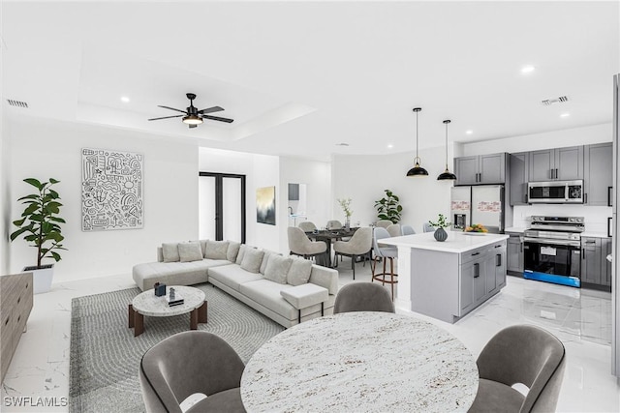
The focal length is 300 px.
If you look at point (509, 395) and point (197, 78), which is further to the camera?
point (197, 78)

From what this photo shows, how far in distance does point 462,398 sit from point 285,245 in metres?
7.24

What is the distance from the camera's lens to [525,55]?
2.65 meters

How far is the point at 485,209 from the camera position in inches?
225

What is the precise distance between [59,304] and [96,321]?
1.12 metres

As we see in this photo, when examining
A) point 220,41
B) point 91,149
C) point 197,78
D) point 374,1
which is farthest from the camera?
point 91,149

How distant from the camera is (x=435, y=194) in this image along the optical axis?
6910mm

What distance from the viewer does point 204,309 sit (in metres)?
3.48

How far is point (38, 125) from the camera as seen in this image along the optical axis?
499 cm

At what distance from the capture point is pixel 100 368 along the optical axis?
100 inches

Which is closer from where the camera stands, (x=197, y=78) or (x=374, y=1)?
(x=374, y=1)

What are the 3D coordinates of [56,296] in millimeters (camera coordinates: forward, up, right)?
(4426, -1339, -3766)

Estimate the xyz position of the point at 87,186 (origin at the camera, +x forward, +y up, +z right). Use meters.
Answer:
(5.38, 0.37, -4.02)

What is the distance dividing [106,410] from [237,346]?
1115 mm

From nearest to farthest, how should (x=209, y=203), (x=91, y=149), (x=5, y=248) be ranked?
(x=5, y=248), (x=91, y=149), (x=209, y=203)

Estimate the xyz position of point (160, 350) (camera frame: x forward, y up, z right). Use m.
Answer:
(1.32, -0.64, -0.66)

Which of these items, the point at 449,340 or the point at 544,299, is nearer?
the point at 449,340

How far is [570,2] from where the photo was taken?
6.40 ft

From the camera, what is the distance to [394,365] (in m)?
1.29

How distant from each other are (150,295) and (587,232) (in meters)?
6.64

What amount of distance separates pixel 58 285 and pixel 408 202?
7260 millimetres

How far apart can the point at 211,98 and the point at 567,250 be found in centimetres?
611

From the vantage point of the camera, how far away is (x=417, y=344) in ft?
4.83
